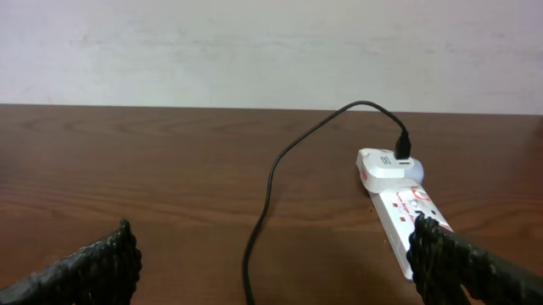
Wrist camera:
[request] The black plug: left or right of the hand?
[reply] right
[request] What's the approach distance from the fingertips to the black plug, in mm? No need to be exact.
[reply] 234
